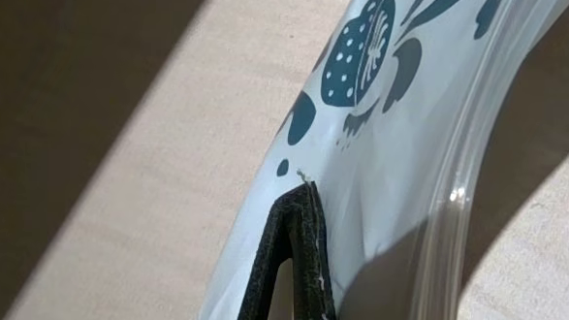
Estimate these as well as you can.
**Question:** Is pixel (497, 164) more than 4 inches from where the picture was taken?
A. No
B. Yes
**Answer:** B

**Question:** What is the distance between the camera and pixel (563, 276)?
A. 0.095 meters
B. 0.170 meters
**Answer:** B

